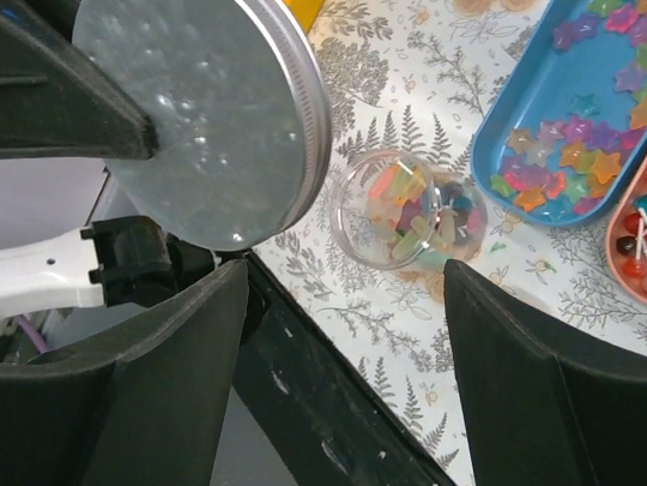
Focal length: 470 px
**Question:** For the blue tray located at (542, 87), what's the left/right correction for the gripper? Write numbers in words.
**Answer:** Fifteen centimetres right.

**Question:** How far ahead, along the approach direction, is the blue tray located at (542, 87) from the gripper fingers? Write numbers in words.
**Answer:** Twenty-two centimetres.

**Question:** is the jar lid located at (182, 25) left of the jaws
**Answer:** Yep.

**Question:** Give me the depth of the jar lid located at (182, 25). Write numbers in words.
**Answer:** Twelve centimetres.

